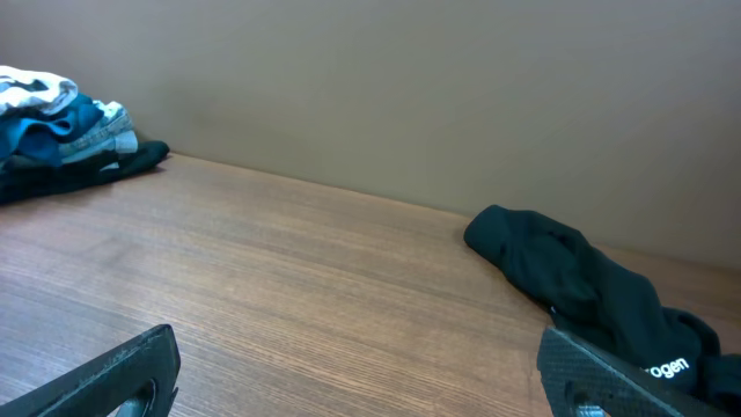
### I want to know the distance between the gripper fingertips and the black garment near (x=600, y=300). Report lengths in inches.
14.1 in

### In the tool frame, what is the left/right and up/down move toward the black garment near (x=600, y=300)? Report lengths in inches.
8.9 in right; 6.4 in down

